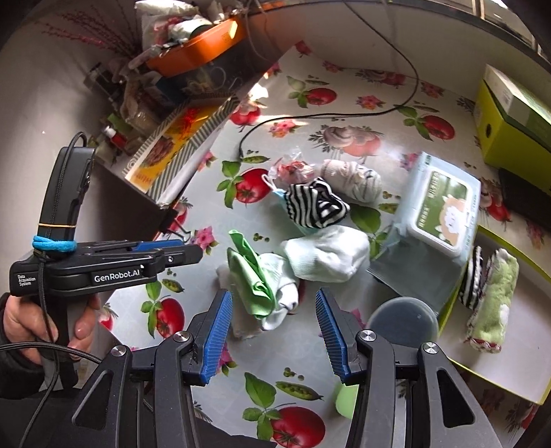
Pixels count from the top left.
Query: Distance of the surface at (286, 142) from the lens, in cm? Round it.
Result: The camera is 37 cm from the surface at (286, 142).
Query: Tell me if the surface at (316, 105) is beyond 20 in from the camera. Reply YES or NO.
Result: NO
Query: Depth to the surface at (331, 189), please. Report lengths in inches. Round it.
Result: The camera is 11 in from the surface at (331, 189).
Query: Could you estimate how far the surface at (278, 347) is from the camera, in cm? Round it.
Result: Its depth is about 23 cm.
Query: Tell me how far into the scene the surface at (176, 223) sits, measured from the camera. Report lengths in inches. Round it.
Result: Depth: 15 in.
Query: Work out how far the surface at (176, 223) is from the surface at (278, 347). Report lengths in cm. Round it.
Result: Close to 28 cm.
